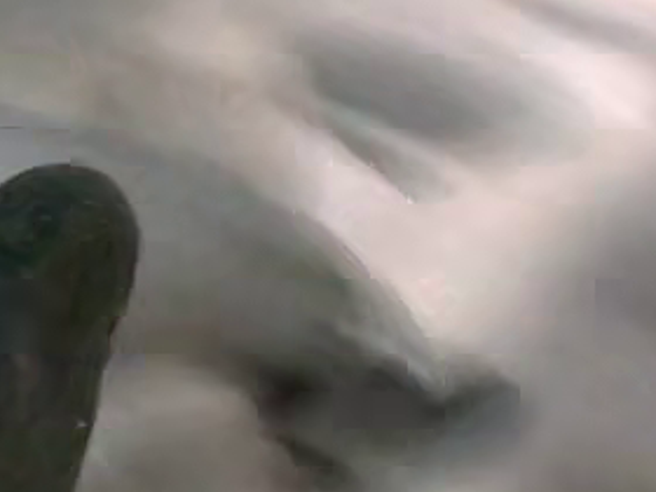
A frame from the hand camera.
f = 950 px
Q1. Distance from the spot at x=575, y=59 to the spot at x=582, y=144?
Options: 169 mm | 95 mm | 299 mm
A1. 95 mm

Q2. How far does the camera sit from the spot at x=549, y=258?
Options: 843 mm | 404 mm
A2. 843 mm

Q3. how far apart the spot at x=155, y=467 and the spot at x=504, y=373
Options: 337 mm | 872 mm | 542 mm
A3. 337 mm

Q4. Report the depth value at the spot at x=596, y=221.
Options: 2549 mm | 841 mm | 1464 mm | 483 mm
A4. 841 mm

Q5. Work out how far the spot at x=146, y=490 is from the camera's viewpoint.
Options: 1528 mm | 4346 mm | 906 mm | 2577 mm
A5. 906 mm

